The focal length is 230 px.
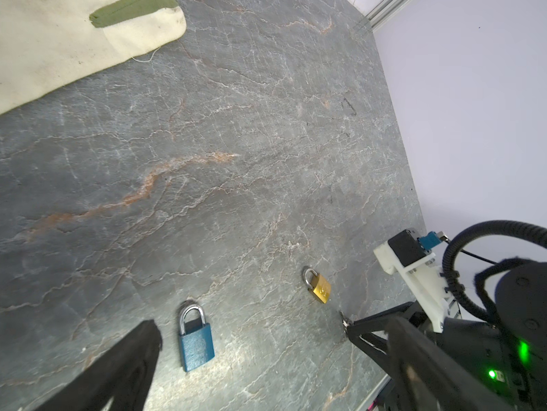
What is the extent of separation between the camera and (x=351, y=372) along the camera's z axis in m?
0.296

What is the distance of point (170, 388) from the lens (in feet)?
0.564

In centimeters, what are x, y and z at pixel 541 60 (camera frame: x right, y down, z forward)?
(51.9, -26.2, 45.3)

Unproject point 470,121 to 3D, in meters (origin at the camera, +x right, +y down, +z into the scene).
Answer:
(0.441, -0.176, 0.524)

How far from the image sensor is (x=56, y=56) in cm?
16.0

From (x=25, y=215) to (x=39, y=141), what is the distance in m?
0.048

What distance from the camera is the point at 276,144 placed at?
0.298 metres

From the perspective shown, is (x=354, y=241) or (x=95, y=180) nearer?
(x=95, y=180)

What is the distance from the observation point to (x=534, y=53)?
459 mm

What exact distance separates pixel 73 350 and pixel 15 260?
62mm

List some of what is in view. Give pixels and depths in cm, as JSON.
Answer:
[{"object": "blue padlock", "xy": [196, 343], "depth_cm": 18.0}]

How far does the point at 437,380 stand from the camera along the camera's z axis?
0.069 meters

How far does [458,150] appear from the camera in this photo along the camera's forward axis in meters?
0.539

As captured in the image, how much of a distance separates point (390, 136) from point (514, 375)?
0.465 metres

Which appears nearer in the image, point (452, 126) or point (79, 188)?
point (79, 188)

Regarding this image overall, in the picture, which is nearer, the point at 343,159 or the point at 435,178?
the point at 343,159

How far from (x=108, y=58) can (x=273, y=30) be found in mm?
249

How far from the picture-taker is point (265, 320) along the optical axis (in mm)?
234
